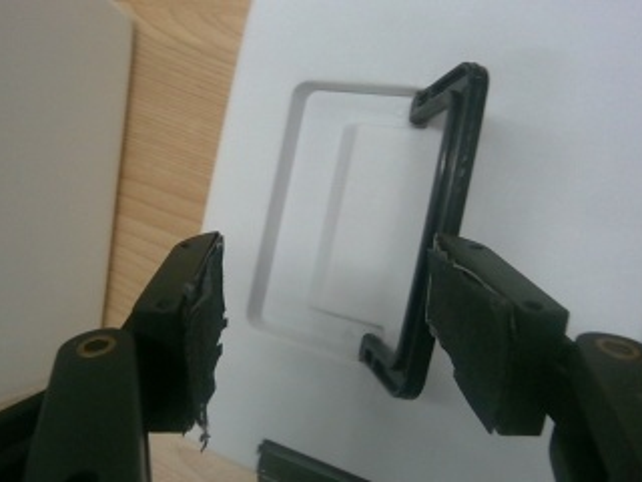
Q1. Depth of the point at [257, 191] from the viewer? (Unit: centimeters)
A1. 19.1cm.

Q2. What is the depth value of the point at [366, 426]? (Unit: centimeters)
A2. 17.3cm.

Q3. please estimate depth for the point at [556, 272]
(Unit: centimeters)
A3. 15.7cm.

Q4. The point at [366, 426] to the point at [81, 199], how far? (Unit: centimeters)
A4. 17.6cm.

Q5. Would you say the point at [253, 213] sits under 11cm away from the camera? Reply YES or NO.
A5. NO.

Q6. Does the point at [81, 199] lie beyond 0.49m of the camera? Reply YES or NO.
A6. NO.

